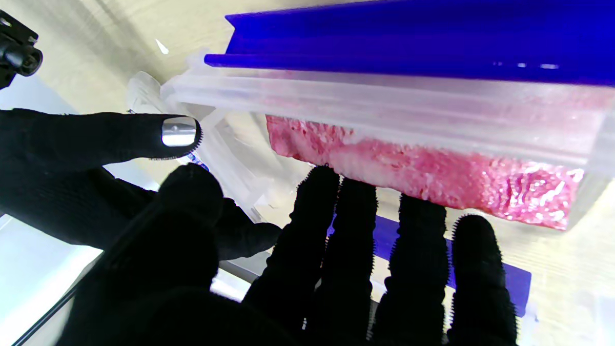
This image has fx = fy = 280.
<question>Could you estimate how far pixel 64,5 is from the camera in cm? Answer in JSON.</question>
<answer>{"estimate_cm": 25.3}</answer>
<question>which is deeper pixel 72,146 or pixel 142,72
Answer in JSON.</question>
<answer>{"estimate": "pixel 142,72"}</answer>
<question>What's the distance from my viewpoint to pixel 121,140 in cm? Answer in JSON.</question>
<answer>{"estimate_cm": 13.1}</answer>
